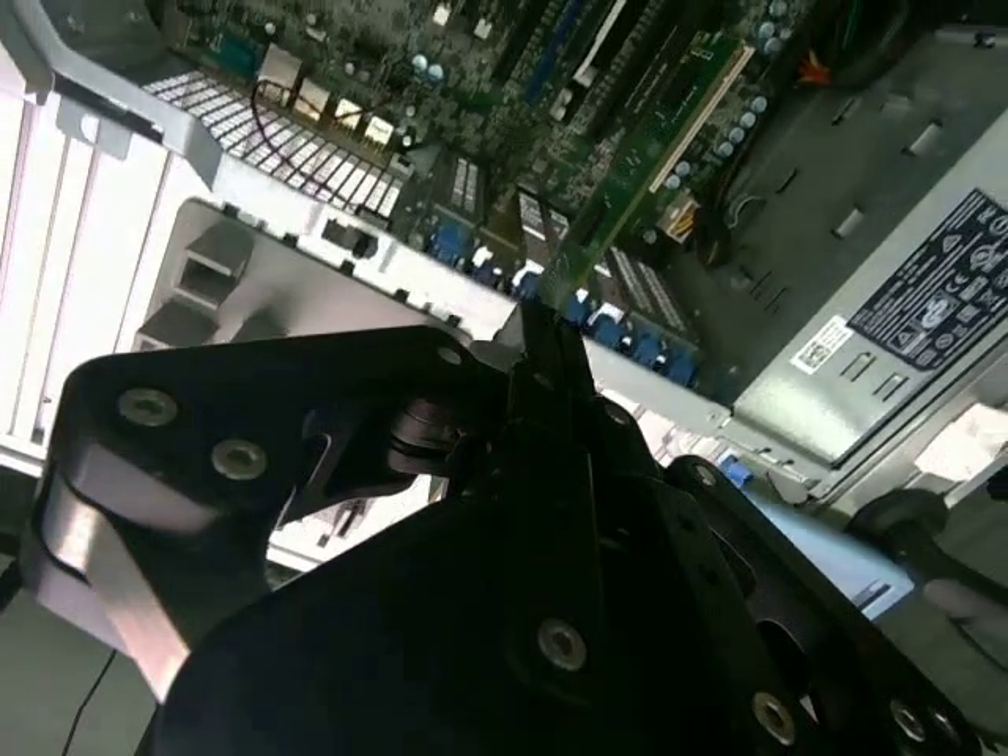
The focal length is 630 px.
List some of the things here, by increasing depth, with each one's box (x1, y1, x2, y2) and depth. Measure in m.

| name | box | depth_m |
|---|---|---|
| open metal computer case | [0, 0, 1008, 512] | 0.248 |
| green computer motherboard | [153, 0, 817, 304] | 0.346 |

